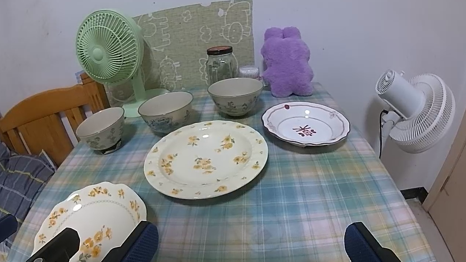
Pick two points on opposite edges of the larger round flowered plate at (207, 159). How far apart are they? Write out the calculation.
Physical size ≈ 20.2 cm
Edge pixels: (144, 171), (268, 148)
Apparent size = √((268 - 144)² + (171 - 148)²) = 126 px
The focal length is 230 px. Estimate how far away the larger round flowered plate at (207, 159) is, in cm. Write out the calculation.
Distance from the camera = focal length · physical size / apparent size = 230 · 20.2 / 126 = 36.9 cm
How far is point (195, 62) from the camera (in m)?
0.66
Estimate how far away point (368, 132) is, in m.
0.84
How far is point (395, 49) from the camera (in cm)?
62.4
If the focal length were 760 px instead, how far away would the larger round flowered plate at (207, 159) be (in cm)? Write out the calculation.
Distance from the camera = focal length · physical size / apparent size = 760 · 20.2 / 126 = 121.8 cm
